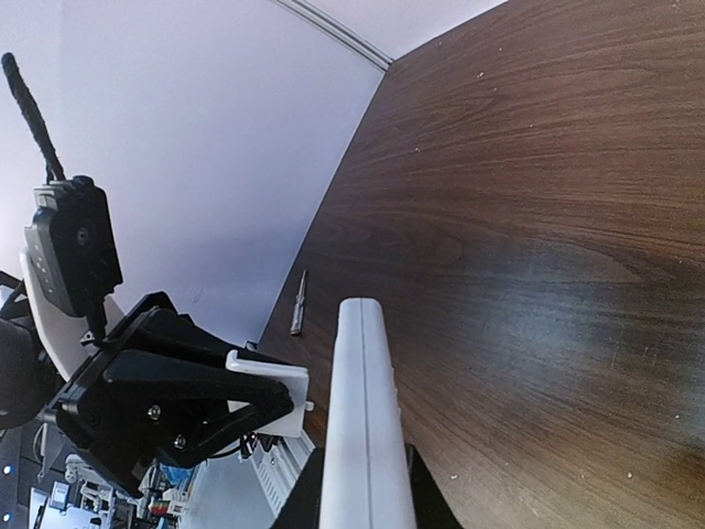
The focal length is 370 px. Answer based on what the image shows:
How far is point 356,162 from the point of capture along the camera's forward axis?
67.8cm

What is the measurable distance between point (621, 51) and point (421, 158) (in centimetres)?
29.3

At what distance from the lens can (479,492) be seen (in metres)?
0.225

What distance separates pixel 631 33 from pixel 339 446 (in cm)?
41.6

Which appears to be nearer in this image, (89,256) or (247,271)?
(89,256)

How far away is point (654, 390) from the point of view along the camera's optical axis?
159 millimetres

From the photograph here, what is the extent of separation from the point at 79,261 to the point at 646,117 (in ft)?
1.229

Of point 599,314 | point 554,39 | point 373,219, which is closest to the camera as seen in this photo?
point 599,314

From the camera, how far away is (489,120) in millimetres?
395

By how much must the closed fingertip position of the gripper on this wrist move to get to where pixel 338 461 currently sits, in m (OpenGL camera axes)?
(-0.005, 0.016, 0.027)

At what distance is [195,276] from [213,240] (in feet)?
0.260

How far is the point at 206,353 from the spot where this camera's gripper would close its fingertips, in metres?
0.092

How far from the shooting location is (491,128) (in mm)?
384

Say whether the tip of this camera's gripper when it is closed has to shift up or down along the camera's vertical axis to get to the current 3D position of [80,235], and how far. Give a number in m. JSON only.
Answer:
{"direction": "up", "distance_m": 0.065}

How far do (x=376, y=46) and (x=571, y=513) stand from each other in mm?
911

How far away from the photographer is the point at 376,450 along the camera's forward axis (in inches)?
2.69

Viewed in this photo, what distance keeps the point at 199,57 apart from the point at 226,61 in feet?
0.189

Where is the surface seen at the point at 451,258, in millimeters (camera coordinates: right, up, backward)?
(92, 4, -362)

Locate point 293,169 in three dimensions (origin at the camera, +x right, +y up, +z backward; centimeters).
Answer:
(-13.6, 19.7, -76.8)

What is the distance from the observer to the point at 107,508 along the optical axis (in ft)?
8.759

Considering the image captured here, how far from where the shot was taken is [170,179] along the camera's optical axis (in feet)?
2.153

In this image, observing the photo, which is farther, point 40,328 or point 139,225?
point 139,225

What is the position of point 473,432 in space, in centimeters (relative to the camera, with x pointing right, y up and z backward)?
(8.8, -12.9, -25.5)

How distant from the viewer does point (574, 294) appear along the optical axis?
23.4cm

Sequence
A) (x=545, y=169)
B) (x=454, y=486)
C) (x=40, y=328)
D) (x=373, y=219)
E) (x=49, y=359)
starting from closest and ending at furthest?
(x=40, y=328) → (x=49, y=359) → (x=454, y=486) → (x=545, y=169) → (x=373, y=219)

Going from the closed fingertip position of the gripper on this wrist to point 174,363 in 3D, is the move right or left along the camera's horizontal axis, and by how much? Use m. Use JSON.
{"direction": "left", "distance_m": 0.078}
